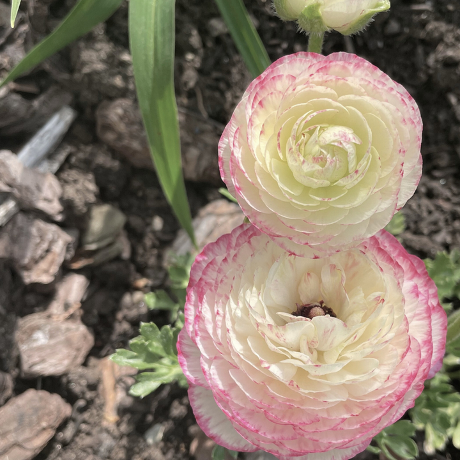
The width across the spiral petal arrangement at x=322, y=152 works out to 2.5 inches.
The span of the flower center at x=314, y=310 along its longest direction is 0.6 inches.
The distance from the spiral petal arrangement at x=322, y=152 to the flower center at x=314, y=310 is 2.4 inches.
